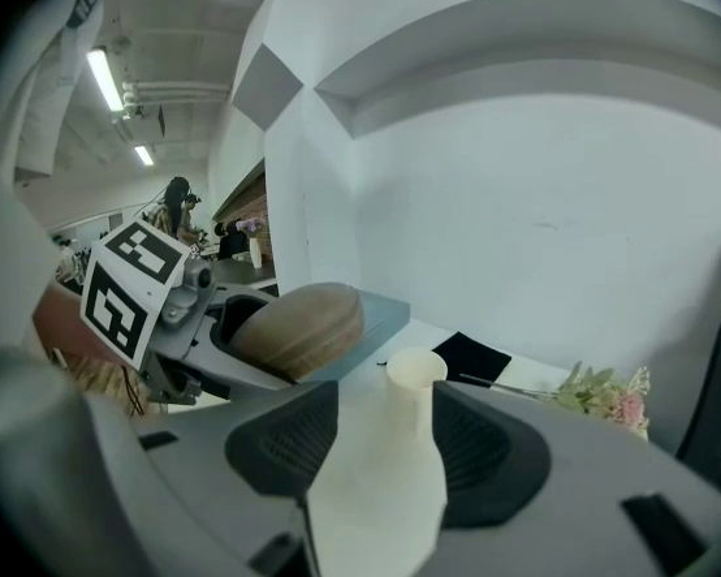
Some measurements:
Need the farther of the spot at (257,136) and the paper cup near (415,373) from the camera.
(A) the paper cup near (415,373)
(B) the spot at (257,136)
B
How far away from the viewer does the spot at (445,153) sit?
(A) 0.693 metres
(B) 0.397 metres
B
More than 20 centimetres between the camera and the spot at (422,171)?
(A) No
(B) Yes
B
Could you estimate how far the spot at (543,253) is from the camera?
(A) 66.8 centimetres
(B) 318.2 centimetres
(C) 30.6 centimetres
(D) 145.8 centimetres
C
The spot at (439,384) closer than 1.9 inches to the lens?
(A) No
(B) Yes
A
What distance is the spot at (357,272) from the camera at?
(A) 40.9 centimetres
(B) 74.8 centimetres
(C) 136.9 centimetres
B
